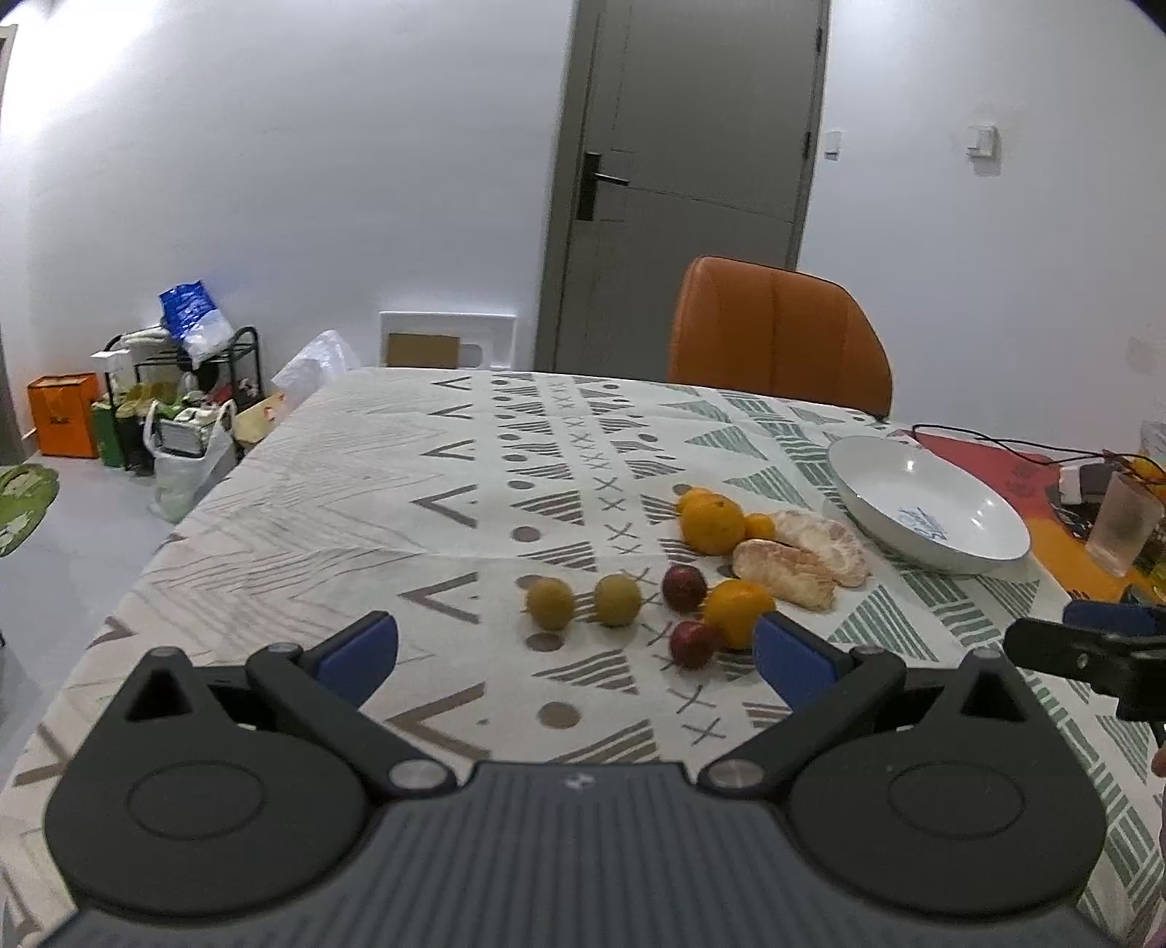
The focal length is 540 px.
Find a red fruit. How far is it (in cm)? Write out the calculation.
Position in the image: (682, 587)
Endpoints: (673, 608), (694, 566)
Apparent size = √((694 - 673)² + (608 - 566)²) = 47 px
Physical size ≈ 2.6 cm
Distance from the camera = focal length × physical size / apparent size = 540 × 2.6 / 47 = 29.9 cm
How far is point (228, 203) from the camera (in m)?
1.392
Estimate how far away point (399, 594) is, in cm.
27.7
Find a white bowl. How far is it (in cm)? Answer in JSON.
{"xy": [904, 495], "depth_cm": 45.3}
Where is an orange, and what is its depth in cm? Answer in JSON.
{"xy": [734, 604], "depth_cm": 26.3}
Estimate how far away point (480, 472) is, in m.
0.396
